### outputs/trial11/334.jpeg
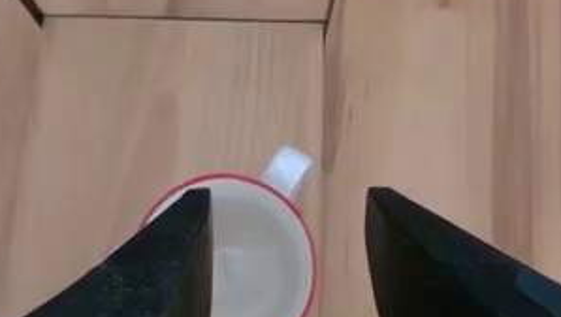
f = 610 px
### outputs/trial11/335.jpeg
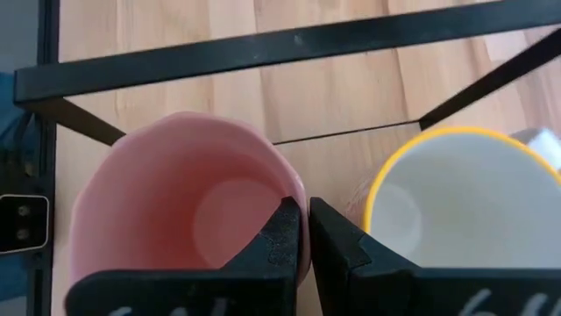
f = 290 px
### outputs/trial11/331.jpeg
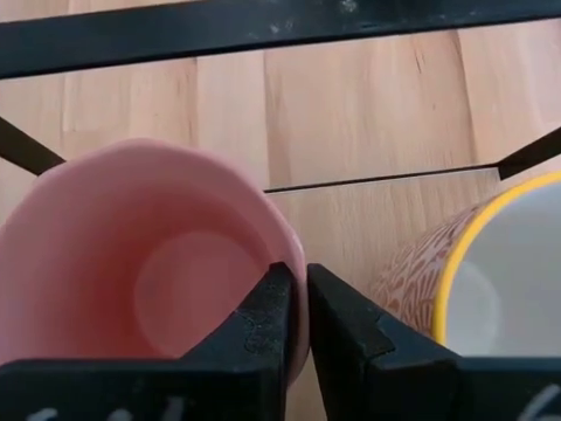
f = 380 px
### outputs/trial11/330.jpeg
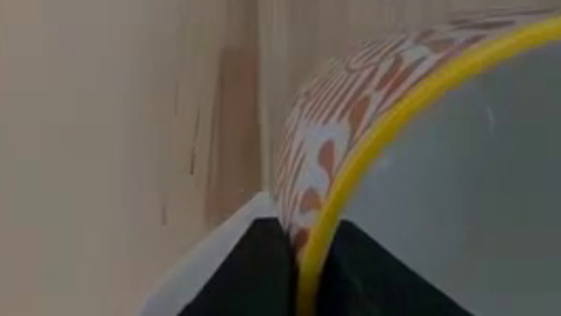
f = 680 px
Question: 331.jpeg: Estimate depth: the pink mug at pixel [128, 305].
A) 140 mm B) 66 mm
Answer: A

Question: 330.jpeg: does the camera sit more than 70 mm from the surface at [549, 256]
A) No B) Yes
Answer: B

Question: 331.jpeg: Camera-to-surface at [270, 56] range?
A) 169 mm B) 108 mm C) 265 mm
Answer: C

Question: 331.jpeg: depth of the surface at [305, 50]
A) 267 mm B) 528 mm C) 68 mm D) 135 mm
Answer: A

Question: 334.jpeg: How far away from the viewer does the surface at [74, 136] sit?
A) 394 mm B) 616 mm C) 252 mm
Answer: A

